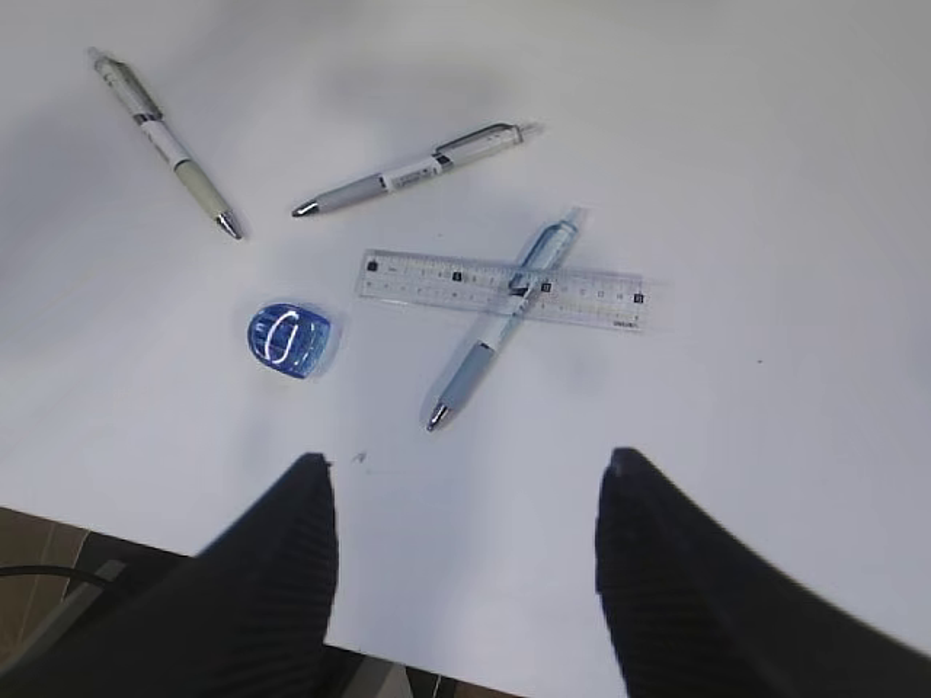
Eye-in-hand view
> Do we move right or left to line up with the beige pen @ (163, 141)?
Left
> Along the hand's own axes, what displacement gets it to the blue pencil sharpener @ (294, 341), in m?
Left: 0.086 metres, down: 0.095 metres, forward: 0.249 metres
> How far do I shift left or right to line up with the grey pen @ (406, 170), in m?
Left: 0.025 metres
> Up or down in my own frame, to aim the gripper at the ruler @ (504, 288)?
Down
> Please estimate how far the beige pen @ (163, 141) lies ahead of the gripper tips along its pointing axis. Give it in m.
0.325 metres
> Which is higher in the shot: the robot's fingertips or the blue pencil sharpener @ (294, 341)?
The blue pencil sharpener @ (294, 341)
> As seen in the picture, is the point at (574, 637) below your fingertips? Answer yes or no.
Yes
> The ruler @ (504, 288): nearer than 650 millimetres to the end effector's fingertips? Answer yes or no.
Yes
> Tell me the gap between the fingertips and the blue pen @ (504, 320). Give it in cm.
27.1 centimetres
